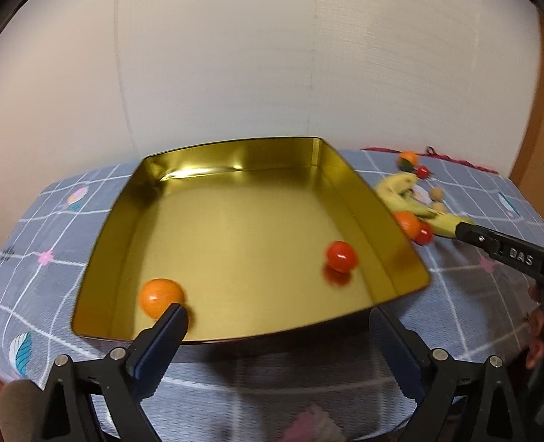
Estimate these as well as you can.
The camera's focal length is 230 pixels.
Please determine how far apart the gold tin tray seen at 384,240 and the orange seen at 160,297 are. -> 20.8 centimetres
Estimate depth: the red tomato seen at 340,256. -> 19.7 centimetres
Find the distance between the gold tin tray seen at 384,240 and the camera. -> 20.7 centimetres
Tell me by how much pixel 177,189 is farther from the camera than the orange seen at 160,297. -> 16.7 centimetres
Pixel 321,108 is it farther from camera than the blue checked cloth seen at 466,307? -> Yes
